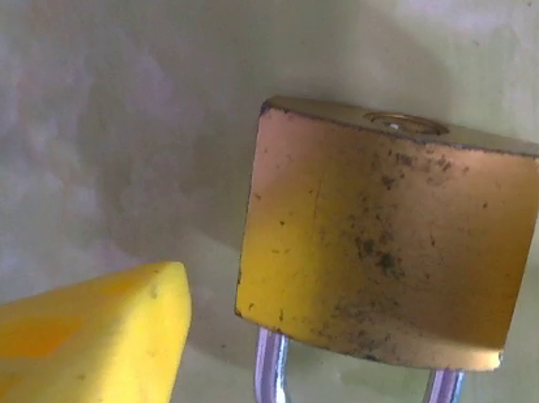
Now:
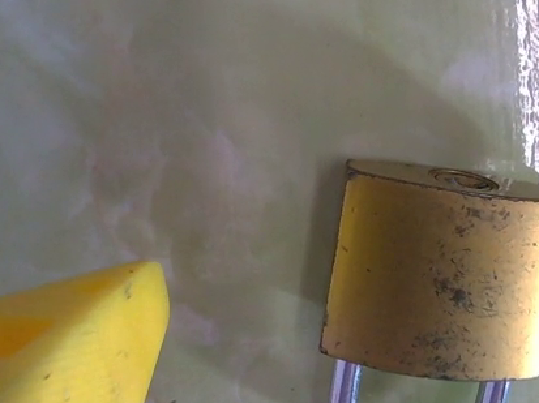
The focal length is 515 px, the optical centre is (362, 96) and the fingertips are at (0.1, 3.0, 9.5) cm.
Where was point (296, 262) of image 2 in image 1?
[228, 207]
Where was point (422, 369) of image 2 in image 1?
[343, 345]
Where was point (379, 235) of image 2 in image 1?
[293, 180]
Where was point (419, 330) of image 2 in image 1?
[339, 299]
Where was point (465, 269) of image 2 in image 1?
[393, 229]
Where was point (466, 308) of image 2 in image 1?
[396, 277]
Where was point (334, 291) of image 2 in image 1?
[248, 244]
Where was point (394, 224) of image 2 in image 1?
[311, 170]
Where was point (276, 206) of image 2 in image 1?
[206, 141]
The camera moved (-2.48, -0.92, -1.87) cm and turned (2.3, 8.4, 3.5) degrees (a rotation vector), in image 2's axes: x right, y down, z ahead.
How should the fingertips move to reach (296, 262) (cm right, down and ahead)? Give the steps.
In image 1: (228, 207)
Lens distortion: small
Without the rotation = (228, 207) rotated by (-2.3, -8.4, -3.5) degrees = (150, 246)
Parallax in x = 150 - 296 = -146 px
Pixels from centre = 150 - 362 = -212 px
Depth = (focal length * move right - pixels from centre * move ahead) / parallax = (515 * (-2.48) - (-212) * (-1.87)) / (-146) = (-1277.2 - 396.44) / (-146) = -1673.64 / (-146) = 11.5 cm
Right of the camera = (x - centre x) * depth / focal length = (296 - 362) * 11.5 / 515 = -1.5 cm
Down from the camera = (y - centre y) * depth / focal length = (262 - 96) * 11.5 / 515 = 3.7 cm
Offset = (right, down, depth) - fingertips = (-1.5, 3.7, 11.5) - (0.1, 3.0, 9.5) = (-1.6, 0.7, 2.0) cm
Is that point where the fingertips would close? maybe
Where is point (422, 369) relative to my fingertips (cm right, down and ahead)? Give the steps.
In image 1: (343, 345)
Lens distortion: small
Without the rotation = (343, 345) rotated by (-2.3, -8.4, -3.5) degrees = (282, 378)
Parallax in x = 282 - 422 = -140 px
Pixels from centre = 282 - 362 = -80 px
Depth = (focal length * move right - pixels from centre * move ahead) / parallax = (515 * (-2.48) - (-80) * (-1.87)) / (-140) = (-1277.2 - 149.6) / (-140) = -1426.8 / (-140) = 10.2 cm
Right of the camera = (x - centre x) * depth / focal length = (422 - 362) * 10.2 / 515 = 1.2 cm
Down from the camera = (y - centre y) * depth / focal length = (369 - 96) * 10.2 / 515 = 5.4 cm
Offset = (right, down, depth) - fingertips = (1.2, 5.4, 10.2) - (0.1, 3.0, 9.5) = (1.1, 2.4, 0.7) cm
Is that point where the fingertips would close? no
